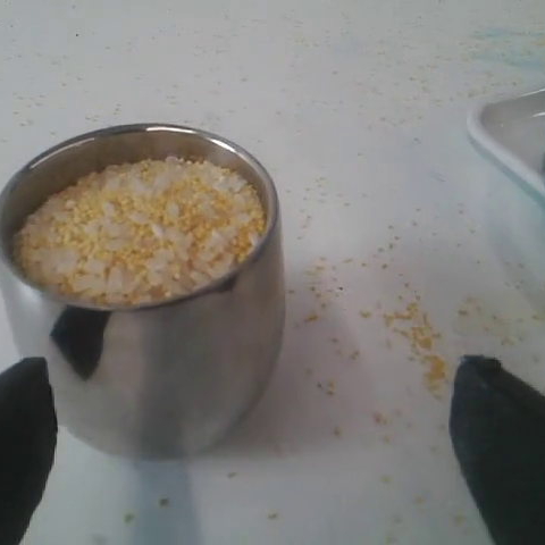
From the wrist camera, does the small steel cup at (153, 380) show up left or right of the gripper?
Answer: That's left.
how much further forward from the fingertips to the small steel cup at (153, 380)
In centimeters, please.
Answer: Around 0.7 cm to go.
